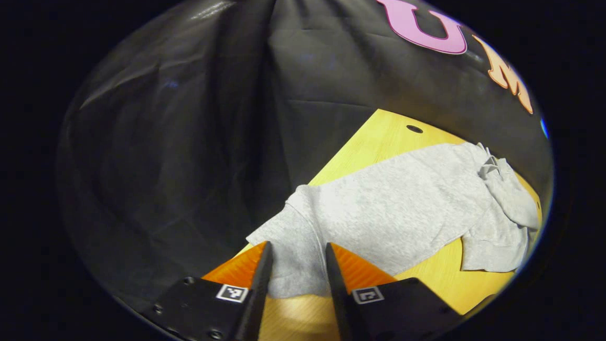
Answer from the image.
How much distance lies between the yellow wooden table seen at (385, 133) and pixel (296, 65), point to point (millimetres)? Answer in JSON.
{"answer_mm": 420}
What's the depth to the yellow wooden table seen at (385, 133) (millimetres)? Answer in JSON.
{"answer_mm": 356}
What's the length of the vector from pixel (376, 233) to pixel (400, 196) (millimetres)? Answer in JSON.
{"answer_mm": 74}
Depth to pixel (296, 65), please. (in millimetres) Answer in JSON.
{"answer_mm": 498}
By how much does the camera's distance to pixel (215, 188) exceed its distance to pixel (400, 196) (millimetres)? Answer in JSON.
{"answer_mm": 224}
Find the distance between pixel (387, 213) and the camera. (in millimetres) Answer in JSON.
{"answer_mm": 175}
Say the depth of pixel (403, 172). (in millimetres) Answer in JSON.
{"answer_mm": 232}
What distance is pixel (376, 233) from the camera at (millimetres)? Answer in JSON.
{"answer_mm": 156}
